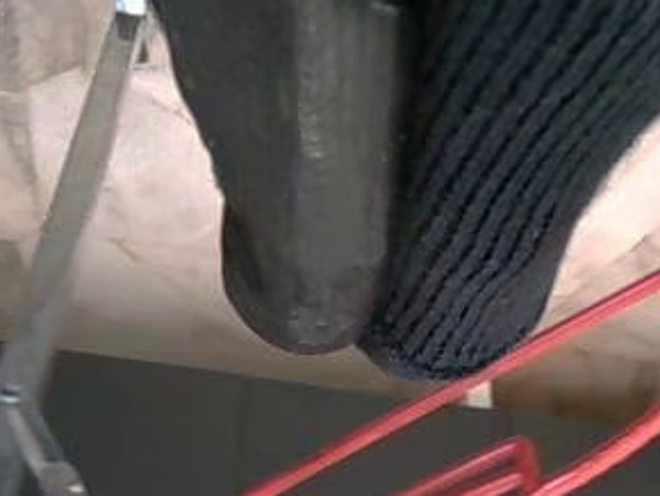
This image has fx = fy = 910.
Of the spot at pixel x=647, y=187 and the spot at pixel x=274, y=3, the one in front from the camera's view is the spot at pixel x=274, y=3.
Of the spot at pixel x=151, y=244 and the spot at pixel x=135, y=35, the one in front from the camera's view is the spot at pixel x=135, y=35.
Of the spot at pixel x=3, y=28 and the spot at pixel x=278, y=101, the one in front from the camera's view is the spot at pixel x=278, y=101.
